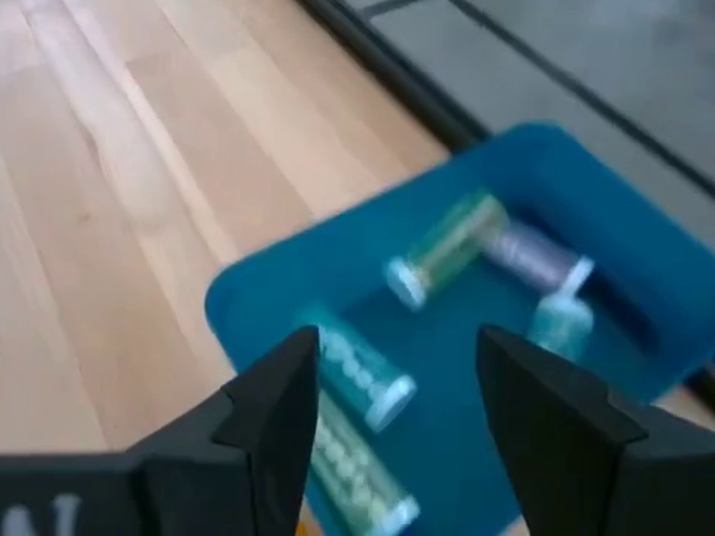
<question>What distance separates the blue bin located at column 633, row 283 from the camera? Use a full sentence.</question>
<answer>The camera sees the blue bin located at column 633, row 283 at a depth of 0.229 meters.</answer>
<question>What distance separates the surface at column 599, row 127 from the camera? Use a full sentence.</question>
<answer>The camera sees the surface at column 599, row 127 at a depth of 1.507 meters.</answer>
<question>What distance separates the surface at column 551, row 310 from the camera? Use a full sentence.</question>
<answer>The camera sees the surface at column 551, row 310 at a depth of 0.229 meters.</answer>
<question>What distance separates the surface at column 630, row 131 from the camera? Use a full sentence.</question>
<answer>The camera sees the surface at column 630, row 131 at a depth of 1.522 meters.</answer>
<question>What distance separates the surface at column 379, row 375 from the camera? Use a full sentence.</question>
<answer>The camera sees the surface at column 379, row 375 at a depth of 0.208 meters.</answer>
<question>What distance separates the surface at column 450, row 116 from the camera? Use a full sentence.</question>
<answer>The camera sees the surface at column 450, row 116 at a depth of 0.315 meters.</answer>
